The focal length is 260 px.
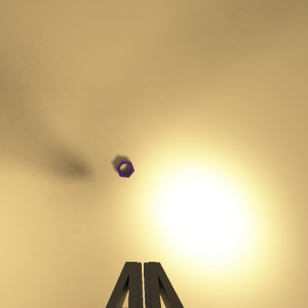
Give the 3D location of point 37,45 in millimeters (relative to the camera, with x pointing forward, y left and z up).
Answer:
(139, 64, 60)

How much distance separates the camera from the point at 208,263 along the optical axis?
186 mm

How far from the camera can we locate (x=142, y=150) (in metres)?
0.162

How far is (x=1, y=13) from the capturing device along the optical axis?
0.132 meters

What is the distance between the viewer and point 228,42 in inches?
6.34

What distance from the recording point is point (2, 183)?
14.8 cm

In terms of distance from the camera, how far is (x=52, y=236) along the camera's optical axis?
0.160 metres

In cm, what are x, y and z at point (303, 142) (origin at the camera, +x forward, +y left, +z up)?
(18.4, -9.6, 0.8)

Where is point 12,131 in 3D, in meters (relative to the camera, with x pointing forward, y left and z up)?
(0.144, 0.082, 0.013)

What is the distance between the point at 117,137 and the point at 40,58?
6.1cm

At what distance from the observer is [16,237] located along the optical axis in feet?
0.509

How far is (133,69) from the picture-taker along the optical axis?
0.152 meters

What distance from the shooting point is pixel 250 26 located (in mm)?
162
